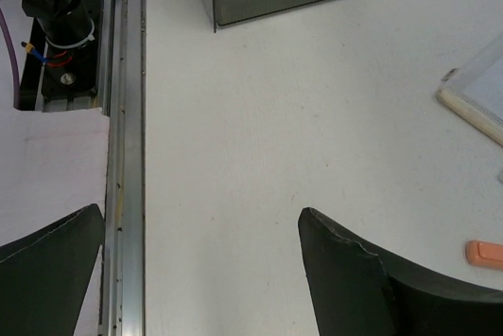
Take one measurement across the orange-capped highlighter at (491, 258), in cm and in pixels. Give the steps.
True span ≈ 2.2 cm
Endpoints: (490, 267), (494, 244)
Span in the image = √((494 − 490)² + (267 − 244)²) = 23 px
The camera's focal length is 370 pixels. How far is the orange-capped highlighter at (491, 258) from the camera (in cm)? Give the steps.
Distance = focal length × true span ÷ span in the image = 370 × 2.2 ÷ 23 = 35.4 cm
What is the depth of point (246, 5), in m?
0.493
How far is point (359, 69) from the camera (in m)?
0.471
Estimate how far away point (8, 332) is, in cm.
8.3
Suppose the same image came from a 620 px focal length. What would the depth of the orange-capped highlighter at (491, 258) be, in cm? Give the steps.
Distance = focal length × true span ÷ span in the image = 620 × 2.2 ÷ 23 = 59.3 cm
